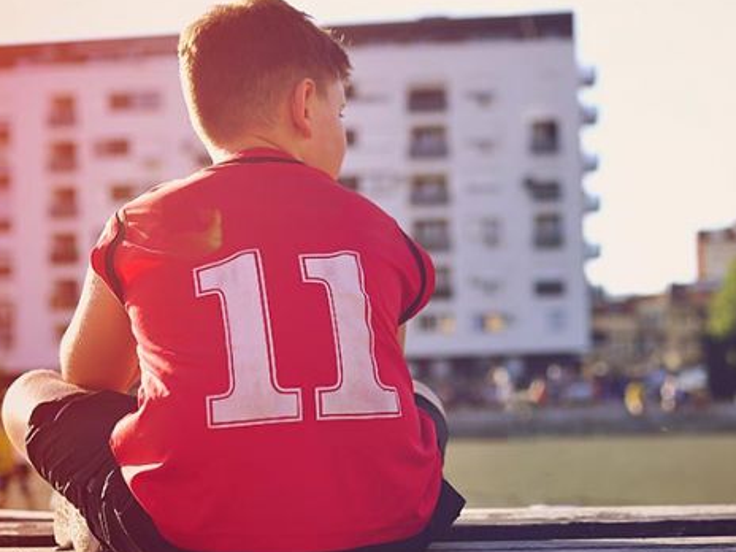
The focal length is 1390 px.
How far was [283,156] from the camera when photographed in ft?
9.13

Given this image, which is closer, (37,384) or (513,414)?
(37,384)

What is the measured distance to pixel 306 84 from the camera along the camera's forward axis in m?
2.80

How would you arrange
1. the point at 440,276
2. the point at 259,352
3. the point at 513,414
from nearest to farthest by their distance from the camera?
the point at 259,352 < the point at 513,414 < the point at 440,276

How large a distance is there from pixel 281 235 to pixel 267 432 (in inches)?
14.5

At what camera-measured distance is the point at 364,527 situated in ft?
8.45

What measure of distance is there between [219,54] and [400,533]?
1007 millimetres

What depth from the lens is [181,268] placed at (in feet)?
8.49

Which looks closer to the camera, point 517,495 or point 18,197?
point 517,495

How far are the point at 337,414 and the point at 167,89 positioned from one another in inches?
2433

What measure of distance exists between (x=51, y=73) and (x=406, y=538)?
2525 inches

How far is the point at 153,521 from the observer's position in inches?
103

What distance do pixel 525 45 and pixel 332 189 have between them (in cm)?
6011

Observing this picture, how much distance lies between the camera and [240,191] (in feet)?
8.69

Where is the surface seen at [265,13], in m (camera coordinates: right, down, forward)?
(-0.20, -0.52, 2.74)

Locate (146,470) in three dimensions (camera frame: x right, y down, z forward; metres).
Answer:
(-0.41, 0.36, 2.58)

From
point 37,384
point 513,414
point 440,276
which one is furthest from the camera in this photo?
point 440,276

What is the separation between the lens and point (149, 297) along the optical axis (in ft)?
8.63

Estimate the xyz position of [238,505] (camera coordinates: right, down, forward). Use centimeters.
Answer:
(-24, 42, 253)

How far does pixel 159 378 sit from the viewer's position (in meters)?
2.60

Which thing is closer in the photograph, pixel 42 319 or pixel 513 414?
pixel 513 414

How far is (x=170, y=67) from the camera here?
210 feet

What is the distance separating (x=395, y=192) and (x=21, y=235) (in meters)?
17.8
